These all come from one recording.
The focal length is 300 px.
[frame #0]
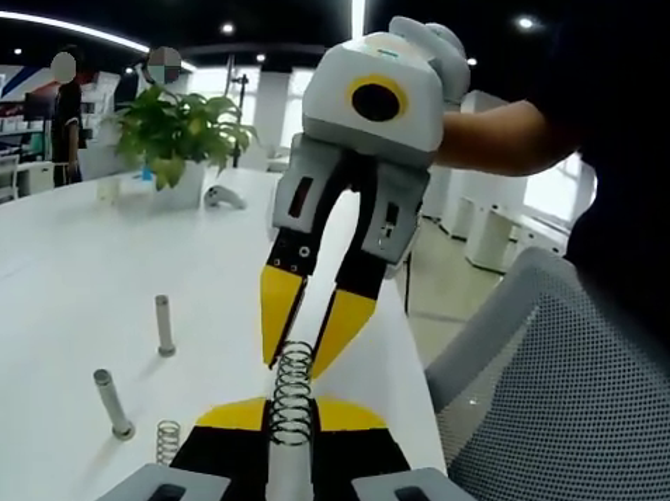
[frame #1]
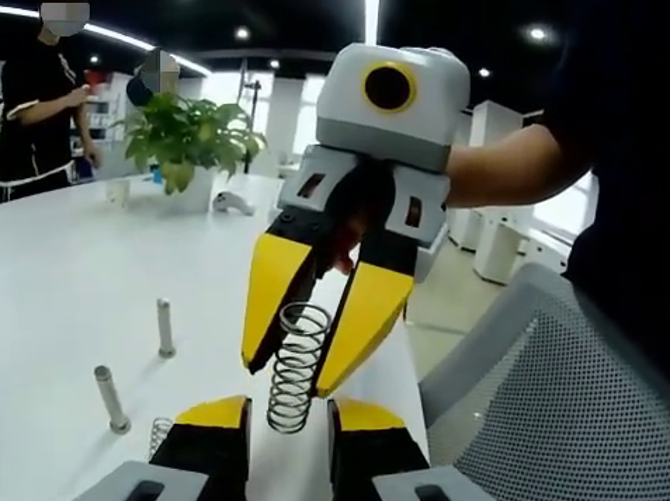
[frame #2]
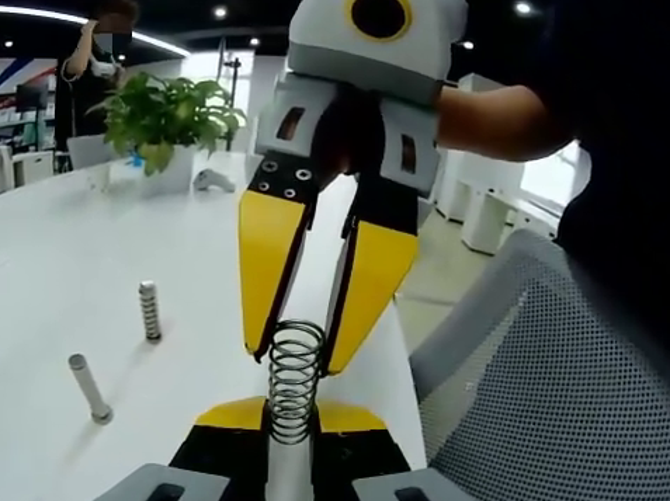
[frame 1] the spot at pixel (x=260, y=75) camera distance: 4.71 m
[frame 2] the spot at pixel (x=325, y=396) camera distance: 0.21 m
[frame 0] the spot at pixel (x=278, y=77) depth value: 4.63 m
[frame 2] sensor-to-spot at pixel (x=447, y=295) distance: 2.26 m
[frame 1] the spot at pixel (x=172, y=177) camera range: 0.63 m
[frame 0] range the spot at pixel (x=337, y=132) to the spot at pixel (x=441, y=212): 5.49 m
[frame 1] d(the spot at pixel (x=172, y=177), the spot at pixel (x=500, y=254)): 3.62 m
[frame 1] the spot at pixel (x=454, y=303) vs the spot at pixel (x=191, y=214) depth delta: 1.86 m
